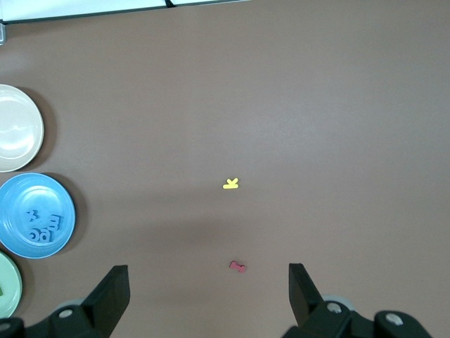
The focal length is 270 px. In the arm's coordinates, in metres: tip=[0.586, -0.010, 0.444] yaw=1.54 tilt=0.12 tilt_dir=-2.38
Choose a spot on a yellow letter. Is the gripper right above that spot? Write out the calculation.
Yellow letter: at (230, 184)
Where the gripper would land: (236, 190)
Gap right in the image ≈ -0.013 m
Gap up in the image ≈ 0.012 m
Image right, in the arm's axes = (cos(yaw), sin(yaw)) = (cos(1.54), sin(1.54)) = (0.031, 1.000)
Image up, in the arm's axes = (-sin(yaw), cos(yaw)) = (-1.000, 0.031)
Move = gap right × image right + gap up × image up = -0.013 × (0.031, 1.000) + 0.012 × (-1.000, 0.031) = (-0.012, -0.013) m
Target = tip + move = (0.586, -0.010) + (-0.012, -0.013) = (0.574, -0.023) m
Length of the move = √((-0.012)² + (-0.013)²) = 0.018 m
Lined up (within 0.02 m)? 0.018 < 0.02, so yes
